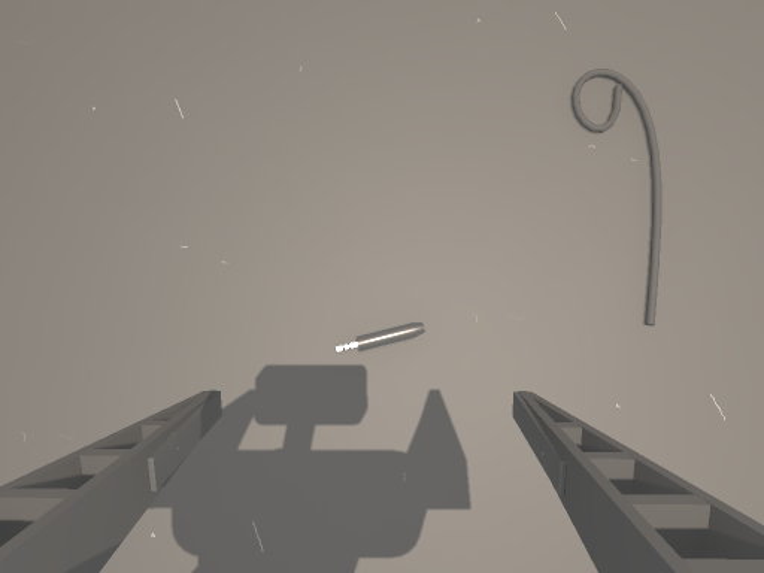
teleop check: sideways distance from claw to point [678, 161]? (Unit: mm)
right: 201 mm

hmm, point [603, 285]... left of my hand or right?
right

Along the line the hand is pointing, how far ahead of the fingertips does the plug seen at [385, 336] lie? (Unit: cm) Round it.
roughly 11 cm

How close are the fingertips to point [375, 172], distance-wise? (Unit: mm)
roughly 187 mm

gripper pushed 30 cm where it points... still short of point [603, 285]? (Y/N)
N

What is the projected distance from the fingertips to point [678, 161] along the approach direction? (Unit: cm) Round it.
roughly 17 cm

